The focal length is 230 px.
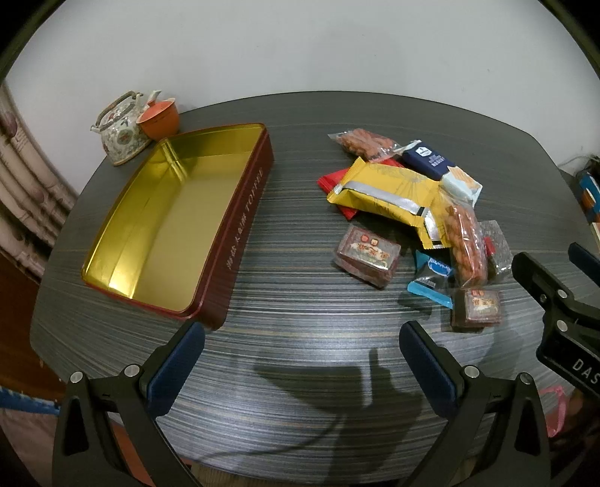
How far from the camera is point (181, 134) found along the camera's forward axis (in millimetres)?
262

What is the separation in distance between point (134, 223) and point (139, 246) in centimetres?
4.2

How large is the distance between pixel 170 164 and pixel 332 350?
332 millimetres

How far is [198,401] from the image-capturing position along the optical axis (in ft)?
0.492

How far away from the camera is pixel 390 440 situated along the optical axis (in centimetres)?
12.2

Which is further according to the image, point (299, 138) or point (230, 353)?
point (299, 138)

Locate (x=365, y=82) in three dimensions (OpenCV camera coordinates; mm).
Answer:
(132, -343, 360)

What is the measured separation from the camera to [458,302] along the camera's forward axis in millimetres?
155

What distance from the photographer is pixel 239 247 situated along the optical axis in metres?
0.204

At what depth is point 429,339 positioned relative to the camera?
0.270ft

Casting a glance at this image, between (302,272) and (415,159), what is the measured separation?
19.0 centimetres

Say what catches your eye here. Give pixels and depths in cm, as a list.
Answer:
- patterned teapot (119, 127): 29.3 cm
- yellow pack (390, 195): 18.4 cm
- dark red toffee tin (239, 229): 20.0 cm
- orange cup (159, 120): 30.7 cm

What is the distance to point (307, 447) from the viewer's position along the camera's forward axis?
128 mm

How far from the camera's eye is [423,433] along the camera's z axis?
12.0 centimetres

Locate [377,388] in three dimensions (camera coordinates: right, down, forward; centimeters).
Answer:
(5.8, 10.2, 14.6)

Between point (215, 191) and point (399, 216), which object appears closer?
point (399, 216)

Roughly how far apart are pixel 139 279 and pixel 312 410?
0.217 metres

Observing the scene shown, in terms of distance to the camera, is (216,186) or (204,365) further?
(216,186)
